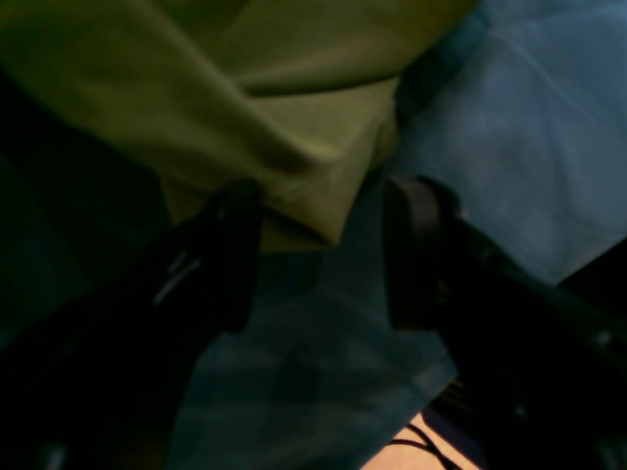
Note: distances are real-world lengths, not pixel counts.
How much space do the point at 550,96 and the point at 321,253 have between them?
19.8cm

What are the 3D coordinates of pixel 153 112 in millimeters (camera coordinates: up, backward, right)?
(34, -101, -44)

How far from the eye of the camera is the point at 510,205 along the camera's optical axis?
21.8 cm

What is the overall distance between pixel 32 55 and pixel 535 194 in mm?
257

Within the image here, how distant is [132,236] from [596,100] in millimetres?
316

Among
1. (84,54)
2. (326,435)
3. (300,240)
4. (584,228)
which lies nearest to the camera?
(84,54)

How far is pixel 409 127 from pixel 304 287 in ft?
0.352

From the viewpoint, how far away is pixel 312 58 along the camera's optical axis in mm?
134

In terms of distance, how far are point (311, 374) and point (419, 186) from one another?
0.393 ft

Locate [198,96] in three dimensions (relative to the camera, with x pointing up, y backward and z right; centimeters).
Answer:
(3.8, -10.0, -3.1)

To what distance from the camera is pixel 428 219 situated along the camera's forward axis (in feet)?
0.275

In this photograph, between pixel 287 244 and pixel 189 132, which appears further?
pixel 287 244

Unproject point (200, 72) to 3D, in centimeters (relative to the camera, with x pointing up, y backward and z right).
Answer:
(4.4, -9.8, -3.0)

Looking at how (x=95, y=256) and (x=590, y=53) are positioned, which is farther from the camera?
(x=590, y=53)

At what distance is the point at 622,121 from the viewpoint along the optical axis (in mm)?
256

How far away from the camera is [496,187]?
0.706 feet

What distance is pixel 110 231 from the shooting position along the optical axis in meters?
0.151

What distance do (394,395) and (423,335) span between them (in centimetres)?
3.5

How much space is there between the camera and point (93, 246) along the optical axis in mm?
149

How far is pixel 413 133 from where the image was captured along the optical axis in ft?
0.654

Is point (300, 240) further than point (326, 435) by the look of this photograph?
No

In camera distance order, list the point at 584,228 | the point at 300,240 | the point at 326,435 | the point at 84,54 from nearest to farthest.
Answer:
the point at 84,54 < the point at 300,240 < the point at 326,435 < the point at 584,228

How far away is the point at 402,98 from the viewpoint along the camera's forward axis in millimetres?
199
